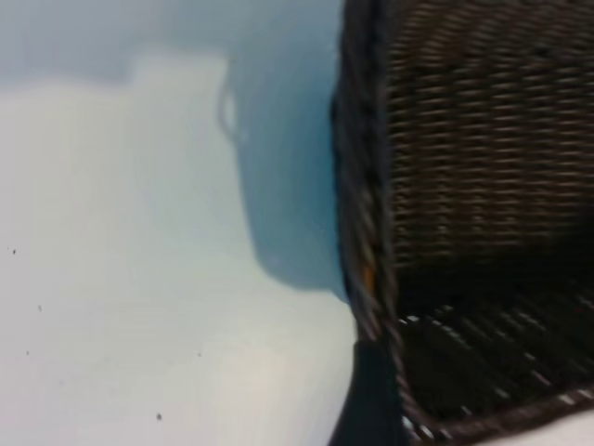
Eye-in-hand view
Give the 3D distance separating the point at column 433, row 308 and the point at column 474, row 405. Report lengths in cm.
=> 6.0 cm
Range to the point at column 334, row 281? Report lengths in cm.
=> 25.0 cm
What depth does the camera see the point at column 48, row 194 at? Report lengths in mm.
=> 207 mm
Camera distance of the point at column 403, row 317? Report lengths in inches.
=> 9.7 in
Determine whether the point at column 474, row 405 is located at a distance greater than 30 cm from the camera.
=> No
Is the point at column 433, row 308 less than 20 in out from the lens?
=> Yes
